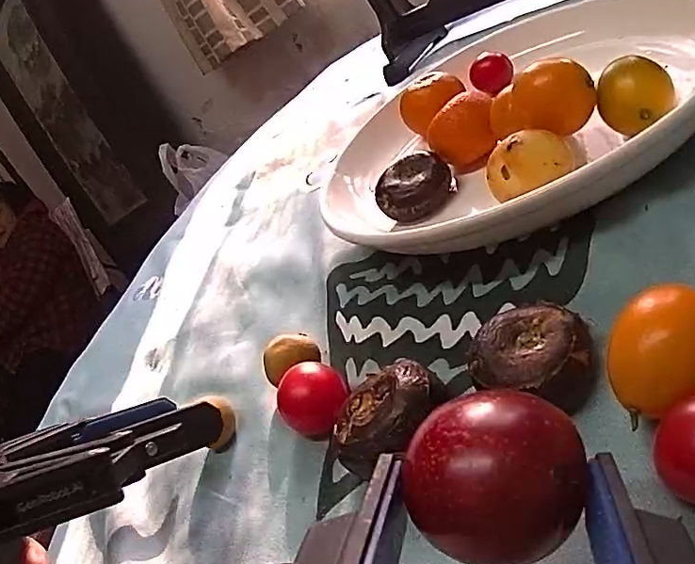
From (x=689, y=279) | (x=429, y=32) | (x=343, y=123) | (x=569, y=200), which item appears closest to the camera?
(x=689, y=279)

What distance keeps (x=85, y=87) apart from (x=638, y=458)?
1.817 metres

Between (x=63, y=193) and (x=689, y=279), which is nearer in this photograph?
(x=689, y=279)

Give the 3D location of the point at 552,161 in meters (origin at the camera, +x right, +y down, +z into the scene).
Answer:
(0.083, -0.051, 0.226)

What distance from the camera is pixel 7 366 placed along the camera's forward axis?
5.562ft

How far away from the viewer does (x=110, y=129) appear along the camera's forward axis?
1649 mm

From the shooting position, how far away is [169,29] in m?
1.562

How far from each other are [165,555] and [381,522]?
0.654 ft

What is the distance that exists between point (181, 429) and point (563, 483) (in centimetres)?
18.0

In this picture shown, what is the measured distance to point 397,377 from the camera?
196 millimetres

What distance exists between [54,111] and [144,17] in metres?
0.445

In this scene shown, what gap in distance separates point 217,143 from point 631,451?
179.0 cm

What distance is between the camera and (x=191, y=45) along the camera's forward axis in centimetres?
133.7

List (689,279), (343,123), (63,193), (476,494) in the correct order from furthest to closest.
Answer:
(63,193), (343,123), (689,279), (476,494)

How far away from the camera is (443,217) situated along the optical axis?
0.297 meters

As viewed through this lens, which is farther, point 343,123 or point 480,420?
point 343,123

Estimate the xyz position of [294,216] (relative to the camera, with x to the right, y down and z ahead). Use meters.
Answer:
(-0.043, -0.051, 0.451)

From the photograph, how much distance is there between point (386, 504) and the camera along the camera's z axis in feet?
0.339

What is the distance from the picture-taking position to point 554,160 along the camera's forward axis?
0.226 metres

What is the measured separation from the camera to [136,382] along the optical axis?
431 mm

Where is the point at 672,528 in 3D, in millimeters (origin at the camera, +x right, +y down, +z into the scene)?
(52, 41, 78)

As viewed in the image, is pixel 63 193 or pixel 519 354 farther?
pixel 63 193

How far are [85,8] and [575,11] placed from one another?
1.673 meters
